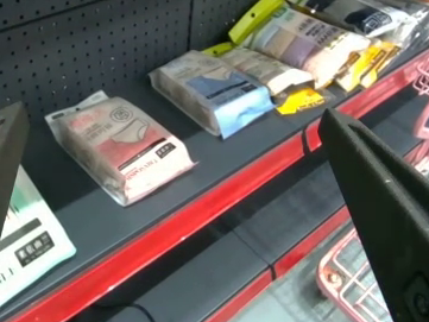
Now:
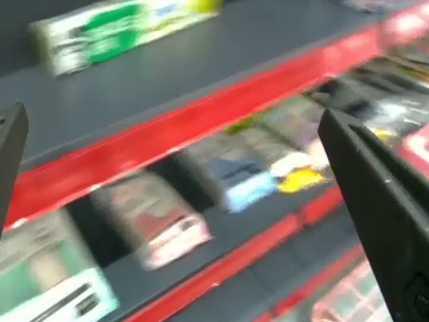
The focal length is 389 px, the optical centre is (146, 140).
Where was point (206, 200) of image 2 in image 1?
[187, 123]
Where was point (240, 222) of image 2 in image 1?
[232, 146]
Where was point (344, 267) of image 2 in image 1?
[345, 221]
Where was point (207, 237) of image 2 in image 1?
[193, 163]
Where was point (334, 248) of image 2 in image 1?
[334, 200]
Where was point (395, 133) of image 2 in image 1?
[404, 46]
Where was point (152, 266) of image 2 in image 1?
[124, 201]
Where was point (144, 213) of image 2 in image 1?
[111, 139]
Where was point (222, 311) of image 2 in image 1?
[213, 276]
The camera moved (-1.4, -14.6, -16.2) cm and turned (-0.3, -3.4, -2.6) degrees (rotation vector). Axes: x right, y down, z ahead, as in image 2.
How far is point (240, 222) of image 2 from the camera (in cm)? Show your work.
In image 1: (232, 146)
Lens distortion: small
With the camera's turn undone = (232, 146) rotated by (0.3, 3.4, 2.6) degrees = (256, 149)
Disparity in y = 149 - 222 = -73 px
Pixels from centre = 149 - 140 = 9 px
Depth = (focal length · move down - pixels from centre · move ahead) / disparity = (389 · (-14.6) - 9 · (-16.2)) / (-73) = (-5679.4 - (-145.8)) / (-73) = -5533.6 / (-73) = 75.8 cm
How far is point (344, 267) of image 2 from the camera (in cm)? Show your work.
In image 1: (345, 221)
Lens distortion: small
With the camera's turn undone = (345, 221) rotated by (0.3, 3.4, 2.6) degrees = (371, 231)
Disparity in y = 231 - 267 = -36 px
Pixels from centre = 231 - 140 = 91 px
Depth = (focal length · move down - pixels from centre · move ahead) / disparity = (389 · (-14.6) - 91 · (-16.2)) / (-36) = (-5679.4 - (-1474.2)) / (-36) = -4205.2 / (-36) = 116.8 cm
